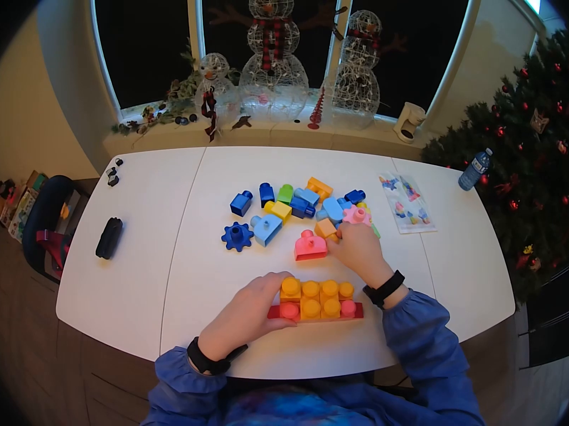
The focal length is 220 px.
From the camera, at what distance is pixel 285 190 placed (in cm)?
50.5

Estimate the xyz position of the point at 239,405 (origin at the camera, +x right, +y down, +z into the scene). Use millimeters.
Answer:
(-98, 395, 311)

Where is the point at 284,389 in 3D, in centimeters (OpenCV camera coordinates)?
(-0.4, 37.7, 35.6)

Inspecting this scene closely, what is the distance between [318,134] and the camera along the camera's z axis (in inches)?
49.76

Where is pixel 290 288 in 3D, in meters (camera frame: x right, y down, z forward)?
(0.009, 0.108, 0.301)

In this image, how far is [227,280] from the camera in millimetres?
405

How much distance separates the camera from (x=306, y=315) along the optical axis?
31.0cm

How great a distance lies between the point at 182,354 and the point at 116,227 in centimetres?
35.4

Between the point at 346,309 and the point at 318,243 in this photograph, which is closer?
the point at 346,309

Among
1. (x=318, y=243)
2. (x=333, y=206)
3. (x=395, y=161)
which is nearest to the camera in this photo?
(x=318, y=243)

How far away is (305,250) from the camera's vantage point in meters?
0.416

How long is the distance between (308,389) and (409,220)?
1.574 feet

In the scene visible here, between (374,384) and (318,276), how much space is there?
460 millimetres

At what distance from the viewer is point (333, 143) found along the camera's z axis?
1322mm

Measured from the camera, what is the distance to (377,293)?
317mm

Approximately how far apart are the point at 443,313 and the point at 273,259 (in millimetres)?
339

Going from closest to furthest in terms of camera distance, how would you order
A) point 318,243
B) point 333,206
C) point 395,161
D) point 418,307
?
point 418,307 → point 318,243 → point 333,206 → point 395,161

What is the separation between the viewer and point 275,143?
132.3 centimetres

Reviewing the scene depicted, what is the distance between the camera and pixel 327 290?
0.318 metres

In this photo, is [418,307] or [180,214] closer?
[418,307]

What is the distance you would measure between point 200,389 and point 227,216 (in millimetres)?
360

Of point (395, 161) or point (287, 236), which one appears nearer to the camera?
point (287, 236)

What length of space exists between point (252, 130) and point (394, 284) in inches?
46.74
